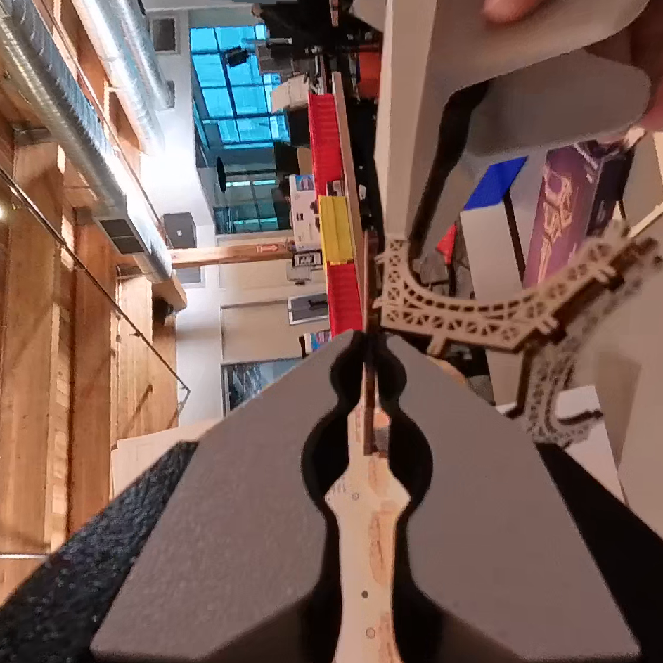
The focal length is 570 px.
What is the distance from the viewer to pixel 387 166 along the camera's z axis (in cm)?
14.3

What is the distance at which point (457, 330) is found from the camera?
125 millimetres

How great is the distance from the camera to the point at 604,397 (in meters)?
0.403

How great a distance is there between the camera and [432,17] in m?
0.140

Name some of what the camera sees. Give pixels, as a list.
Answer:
- thin flat wooden plate [370, 401]

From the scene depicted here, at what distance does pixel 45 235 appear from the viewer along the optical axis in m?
5.122

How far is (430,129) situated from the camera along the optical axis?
5.60 inches

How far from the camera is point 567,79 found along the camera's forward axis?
16.1 centimetres
